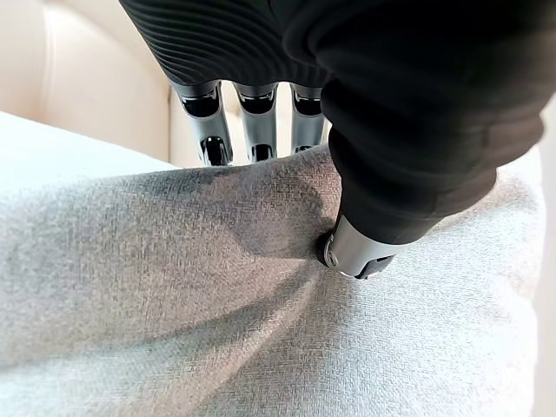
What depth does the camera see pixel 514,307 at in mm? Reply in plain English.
Approximately 124 millimeters.
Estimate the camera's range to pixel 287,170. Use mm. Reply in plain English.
I'd estimate 96 millimeters.
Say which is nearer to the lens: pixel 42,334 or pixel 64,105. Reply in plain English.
Pixel 42,334 is in front.
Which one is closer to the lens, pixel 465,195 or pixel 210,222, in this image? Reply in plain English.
Pixel 465,195 is the nearer one.
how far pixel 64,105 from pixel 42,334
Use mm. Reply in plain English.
I get 442 millimeters.
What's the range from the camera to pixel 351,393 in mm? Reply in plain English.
Somewhere near 99 millimeters.
